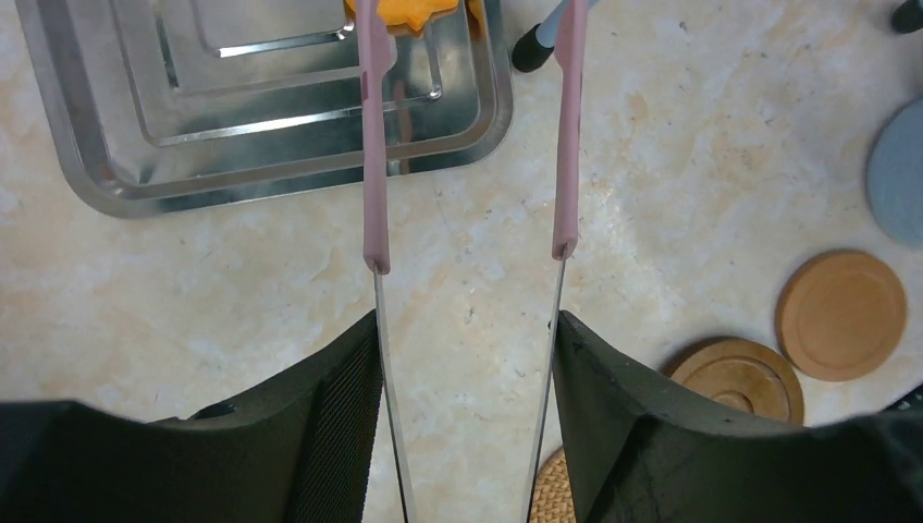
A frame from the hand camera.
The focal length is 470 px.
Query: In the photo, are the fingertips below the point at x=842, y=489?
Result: no
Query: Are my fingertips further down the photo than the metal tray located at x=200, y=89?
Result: yes
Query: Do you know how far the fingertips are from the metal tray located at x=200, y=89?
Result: 0.23 m
